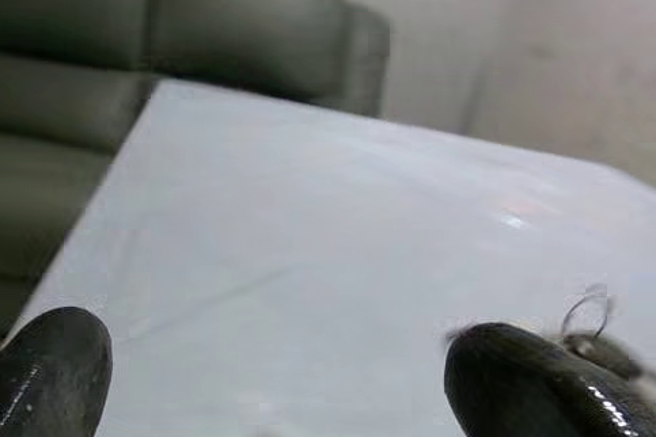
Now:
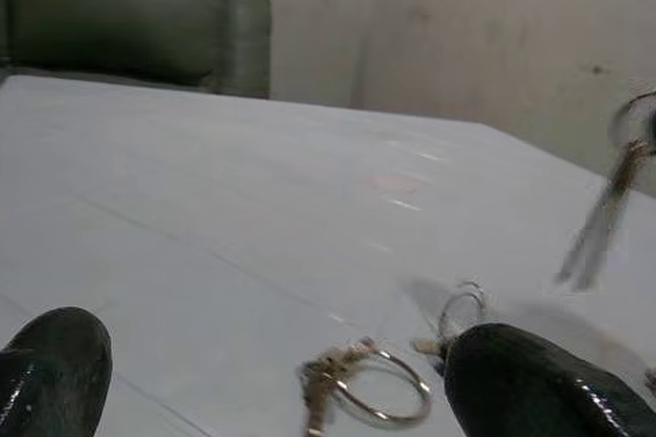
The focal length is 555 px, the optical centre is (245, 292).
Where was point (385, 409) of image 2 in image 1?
hidden
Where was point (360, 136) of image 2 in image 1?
[481, 163]
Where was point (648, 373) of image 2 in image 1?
out of view
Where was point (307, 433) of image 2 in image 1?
hidden
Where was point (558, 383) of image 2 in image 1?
on the gripper
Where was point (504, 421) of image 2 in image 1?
on the gripper
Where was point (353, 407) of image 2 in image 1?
hidden
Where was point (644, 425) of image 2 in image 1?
on the gripper
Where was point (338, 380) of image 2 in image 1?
hidden
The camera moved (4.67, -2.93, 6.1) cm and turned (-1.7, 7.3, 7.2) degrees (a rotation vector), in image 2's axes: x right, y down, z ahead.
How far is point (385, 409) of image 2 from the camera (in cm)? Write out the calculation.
In image 1: hidden, so can't triangulate
Estimated depth ≈ 21.1 cm
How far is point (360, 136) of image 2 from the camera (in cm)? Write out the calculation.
In image 1: (481, 163)
Lens distortion: small
Without the rotation = (481, 163) rotated by (1.7, -7.3, -7.2) degrees = (385, 128)
Parallax in x = 385 - 360 = 25 px
Pixels from centre = 385 - 245 = 140 px
Depth = (focal length * move right - pixels from centre * move ahead) / parallax = (555 * 4.67 - 140 * 6.1) / 25 = (2591.85 - 854) / 25 = 1737.85 / 25 = 69.5 cm
